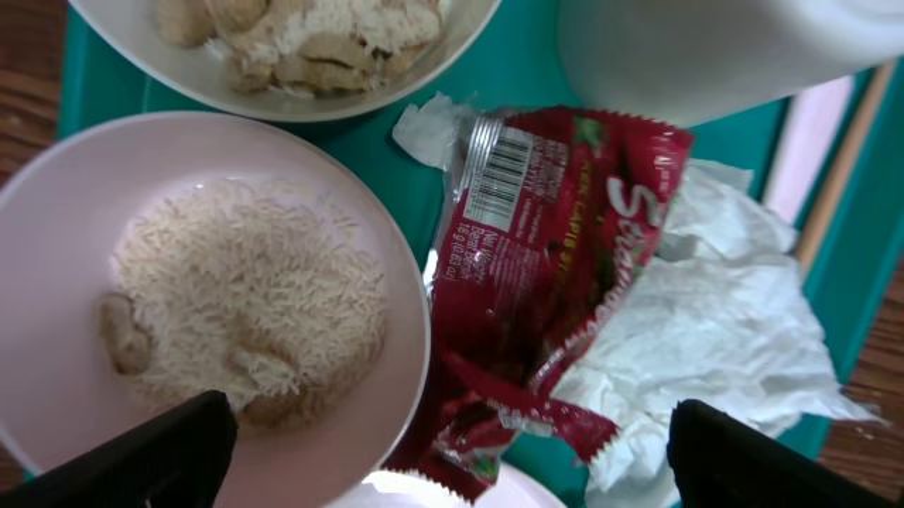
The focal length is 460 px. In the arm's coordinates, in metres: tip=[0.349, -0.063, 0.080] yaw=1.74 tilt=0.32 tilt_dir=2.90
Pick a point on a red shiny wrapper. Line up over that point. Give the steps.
Red shiny wrapper: pixel (569, 174)
Spot straight below the gripper: (433, 354)
Error right in the image ≈ 0.040 m
Error up in the image ≈ 0.051 m
Image right, in the arm's axes = (cos(yaw), sin(yaw)) = (cos(1.74), sin(1.74)) = (-0.168, 0.986)
Image up, in the arm's axes = (-sin(yaw), cos(yaw)) = (-0.986, -0.168)
Move = error right × image right + error up × image up = 0.040 × (-0.168, 0.986) + 0.051 × (-0.986, -0.168) = (-0.057, 0.031) m
Target = tip + move = (0.349, -0.063) + (-0.057, 0.031) = (0.292, -0.032) m
Distance to move = √((-0.057)² + 0.031²) = 0.065 m
Lined up to begin with (within 0.02 m)? 0.065 ≥ 0.02, so no
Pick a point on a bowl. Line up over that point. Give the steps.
Bowl: pixel (102, 177)
Spot straight below the gripper: (433, 354)
Error right in the image ≈ -0.090 m
Error up in the image ≈ 0.049 m
Image right, in the arm's axes = (cos(yaw), sin(yaw)) = (cos(1.74), sin(1.74)) = (-0.168, 0.986)
Image up, in the arm's axes = (-sin(yaw), cos(yaw)) = (-0.986, -0.168)
Move = error right × image right + error up × image up = -0.090 × (-0.168, 0.986) + 0.049 × (-0.986, -0.168) = (-0.033, -0.097) m
Target = tip + move = (0.349, -0.063) + (-0.033, -0.097) = (0.316, -0.160) m
Distance to move = √((-0.033)² + (-0.097)²) = 0.102 m
Lined up to begin with (within 0.02 m)? 0.102 ≥ 0.02, so no
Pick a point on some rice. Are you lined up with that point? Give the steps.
Rice: pixel (249, 281)
Spot straight below the gripper: (433, 354)
Error right in the image ≈ -0.059 m
Error up in the image ≈ 0.014 m
Image right, in the arm's axes = (cos(yaw), sin(yaw)) = (cos(1.74), sin(1.74)) = (-0.168, 0.986)
Image up, in the arm's axes = (-sin(yaw), cos(yaw)) = (-0.986, -0.168)
Move = error right × image right + error up × image up = -0.059 × (-0.168, 0.986) + 0.014 × (-0.986, -0.168) = (-0.004, -0.061) m
Target = tip + move = (0.349, -0.063) + (-0.004, -0.061) = (0.345, -0.124) m
Distance to move = √((-0.004)² + (-0.061)²) = 0.061 m
Lined up (within 0.02 m)? 0.061 ≥ 0.02, so no
